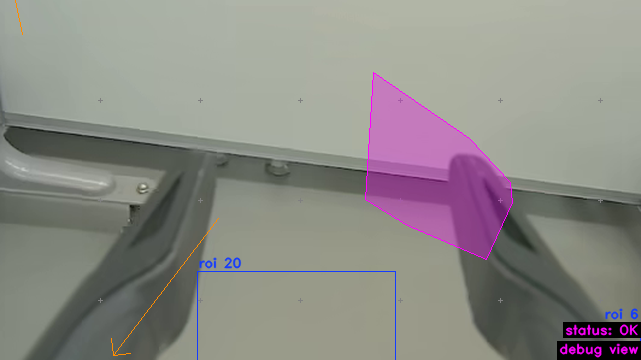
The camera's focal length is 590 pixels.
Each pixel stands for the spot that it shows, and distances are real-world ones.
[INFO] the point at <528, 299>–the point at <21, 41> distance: 74.7cm
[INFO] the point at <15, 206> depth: 73.4cm
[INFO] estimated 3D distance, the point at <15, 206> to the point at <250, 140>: 30.8cm
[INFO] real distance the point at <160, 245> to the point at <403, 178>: 86.3cm
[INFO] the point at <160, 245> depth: 8.2cm
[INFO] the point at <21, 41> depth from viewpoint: 68.9cm
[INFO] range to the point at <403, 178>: 93.1cm
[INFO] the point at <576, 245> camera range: 87.5cm
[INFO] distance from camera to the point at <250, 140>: 78.9cm
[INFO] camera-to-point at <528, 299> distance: 7.6cm
